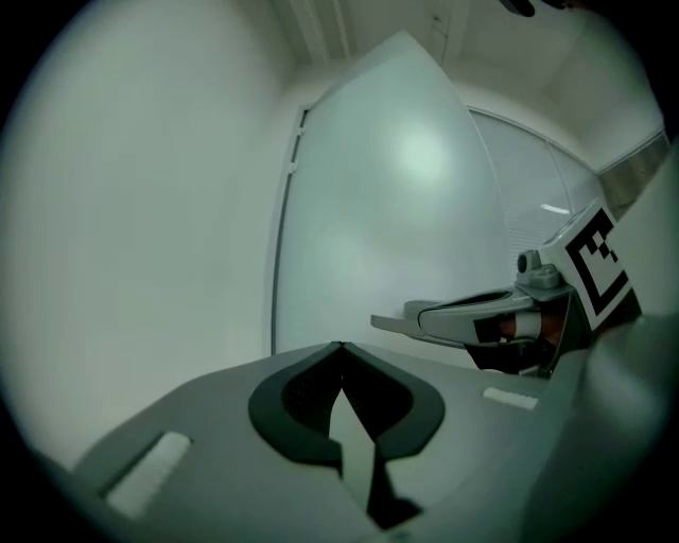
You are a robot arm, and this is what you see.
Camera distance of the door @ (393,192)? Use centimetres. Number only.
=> 75
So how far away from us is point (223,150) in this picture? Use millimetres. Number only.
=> 540
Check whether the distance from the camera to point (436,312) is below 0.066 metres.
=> no
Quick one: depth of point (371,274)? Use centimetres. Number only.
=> 73
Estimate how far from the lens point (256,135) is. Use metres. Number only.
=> 0.69
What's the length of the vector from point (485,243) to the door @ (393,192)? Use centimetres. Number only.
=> 54
